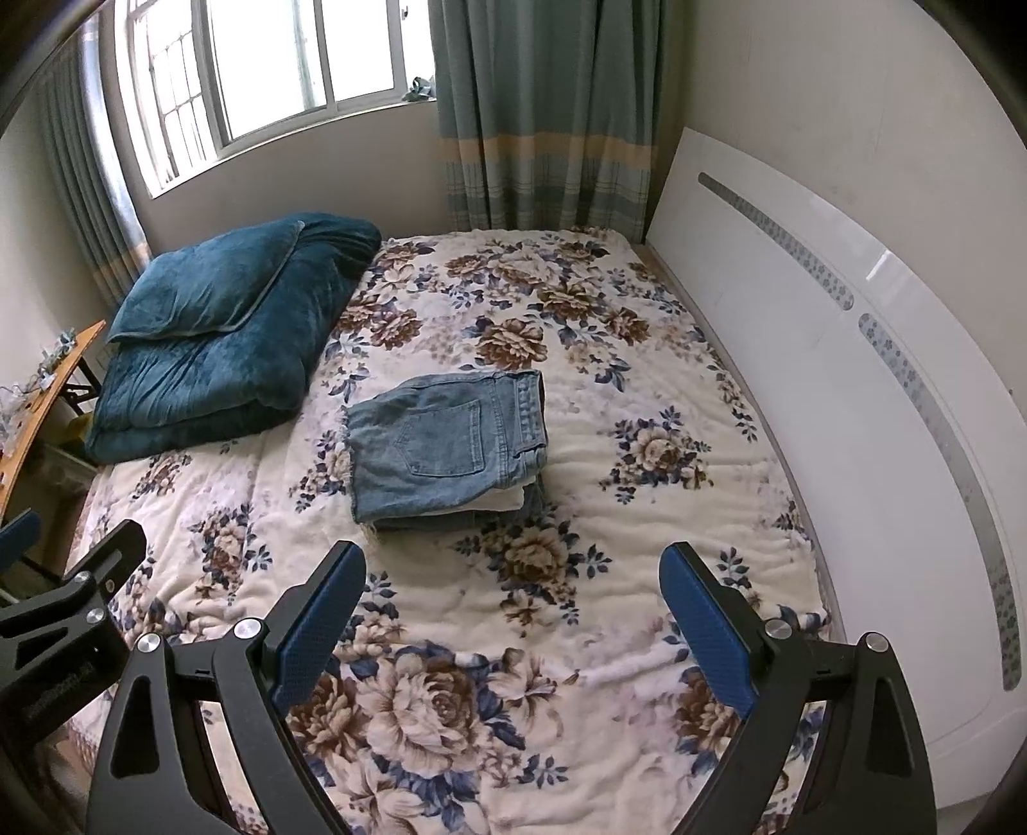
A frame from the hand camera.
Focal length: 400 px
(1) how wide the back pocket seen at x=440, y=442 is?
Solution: Roughly 13.7 centimeters.
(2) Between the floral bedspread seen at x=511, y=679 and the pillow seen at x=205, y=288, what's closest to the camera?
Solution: The floral bedspread.
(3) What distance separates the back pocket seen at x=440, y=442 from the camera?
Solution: Roughly 60.8 centimeters.
